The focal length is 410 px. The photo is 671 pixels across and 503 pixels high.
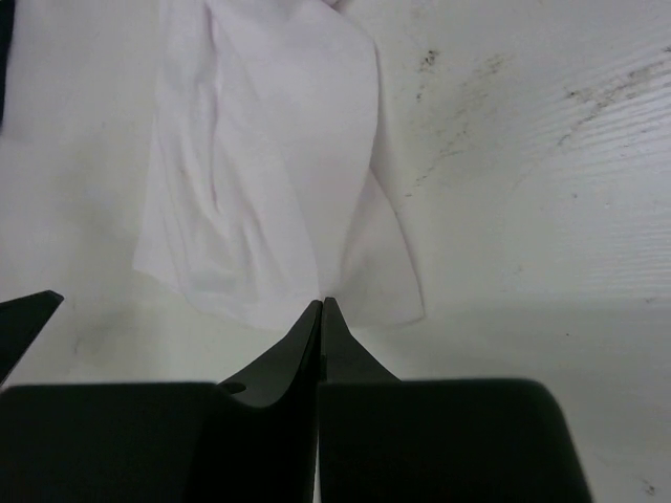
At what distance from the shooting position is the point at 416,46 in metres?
0.20

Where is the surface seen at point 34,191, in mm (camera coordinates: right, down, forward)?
(-378, -80, 508)

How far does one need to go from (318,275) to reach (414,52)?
0.418 feet

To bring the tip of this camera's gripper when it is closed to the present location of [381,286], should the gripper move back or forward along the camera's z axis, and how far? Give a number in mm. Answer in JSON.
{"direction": "forward", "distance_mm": 70}

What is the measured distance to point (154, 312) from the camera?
1.167ft

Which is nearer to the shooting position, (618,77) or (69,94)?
(618,77)

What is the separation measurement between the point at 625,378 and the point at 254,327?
209 millimetres

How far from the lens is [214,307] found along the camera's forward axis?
1.001 feet

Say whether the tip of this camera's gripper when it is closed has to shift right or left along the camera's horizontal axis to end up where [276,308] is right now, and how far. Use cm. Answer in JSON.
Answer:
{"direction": "left", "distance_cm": 3.4}

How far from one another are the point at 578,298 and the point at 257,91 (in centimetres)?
21.0

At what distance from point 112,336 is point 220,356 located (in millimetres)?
166

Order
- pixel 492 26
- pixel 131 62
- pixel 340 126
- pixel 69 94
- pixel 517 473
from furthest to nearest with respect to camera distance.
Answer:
pixel 69 94 → pixel 131 62 → pixel 340 126 → pixel 492 26 → pixel 517 473

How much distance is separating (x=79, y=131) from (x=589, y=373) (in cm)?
48.6

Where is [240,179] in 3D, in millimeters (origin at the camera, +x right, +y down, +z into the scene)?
(-64, -50, 271)

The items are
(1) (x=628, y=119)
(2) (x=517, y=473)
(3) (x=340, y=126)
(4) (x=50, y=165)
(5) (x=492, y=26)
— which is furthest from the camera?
(4) (x=50, y=165)

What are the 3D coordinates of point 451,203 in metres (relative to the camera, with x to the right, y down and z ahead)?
(0.055, -0.025, 0.198)

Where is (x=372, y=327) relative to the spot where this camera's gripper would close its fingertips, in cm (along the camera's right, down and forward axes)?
(2.4, 2.0, 7.7)

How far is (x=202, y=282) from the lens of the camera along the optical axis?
304mm

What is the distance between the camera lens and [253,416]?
43mm

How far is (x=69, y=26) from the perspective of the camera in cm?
42.6

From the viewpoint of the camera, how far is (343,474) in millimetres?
29

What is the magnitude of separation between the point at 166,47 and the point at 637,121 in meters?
0.32

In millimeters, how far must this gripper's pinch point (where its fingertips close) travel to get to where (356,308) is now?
80

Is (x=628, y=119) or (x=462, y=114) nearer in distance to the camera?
(x=628, y=119)

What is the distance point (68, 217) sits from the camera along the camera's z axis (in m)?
0.45

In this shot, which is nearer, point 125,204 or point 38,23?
point 125,204

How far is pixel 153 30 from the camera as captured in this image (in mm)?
335
